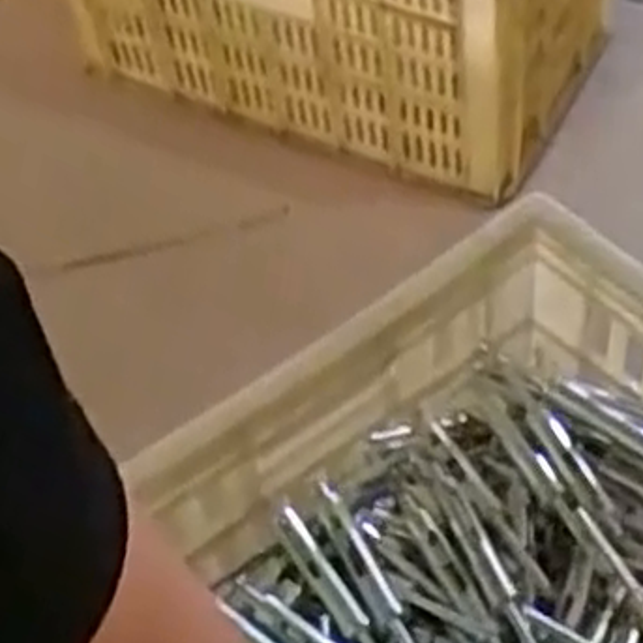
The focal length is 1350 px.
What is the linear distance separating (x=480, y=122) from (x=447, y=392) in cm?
34.0

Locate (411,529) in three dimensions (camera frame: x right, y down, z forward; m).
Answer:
(0.051, 0.119, 0.766)

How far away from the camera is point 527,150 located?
113.8cm

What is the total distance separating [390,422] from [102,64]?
577mm

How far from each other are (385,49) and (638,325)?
403mm

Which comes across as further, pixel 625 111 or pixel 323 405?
pixel 625 111

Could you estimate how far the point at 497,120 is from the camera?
1093 mm

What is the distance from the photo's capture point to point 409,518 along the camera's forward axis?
771 millimetres

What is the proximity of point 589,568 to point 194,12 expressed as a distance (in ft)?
2.04

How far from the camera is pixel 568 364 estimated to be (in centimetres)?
84.5

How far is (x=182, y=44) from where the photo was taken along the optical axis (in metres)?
1.19

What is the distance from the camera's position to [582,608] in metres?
0.74

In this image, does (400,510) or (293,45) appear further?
(293,45)

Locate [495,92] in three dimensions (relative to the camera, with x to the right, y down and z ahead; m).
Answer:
(0.137, -0.179, 1.062)

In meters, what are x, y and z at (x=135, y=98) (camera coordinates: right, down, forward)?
(-0.167, -0.201, 1.256)

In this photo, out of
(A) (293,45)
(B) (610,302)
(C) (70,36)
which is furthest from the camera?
(C) (70,36)

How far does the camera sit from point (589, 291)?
30.19 inches

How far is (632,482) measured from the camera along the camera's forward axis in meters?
0.77

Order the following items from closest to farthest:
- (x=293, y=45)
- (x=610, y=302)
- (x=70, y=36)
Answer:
1. (x=610, y=302)
2. (x=293, y=45)
3. (x=70, y=36)

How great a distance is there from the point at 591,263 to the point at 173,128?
22.75 inches

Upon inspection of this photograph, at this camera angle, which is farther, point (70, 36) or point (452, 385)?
point (70, 36)

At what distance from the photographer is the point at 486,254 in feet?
2.51

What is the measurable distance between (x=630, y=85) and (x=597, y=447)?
67.2 cm
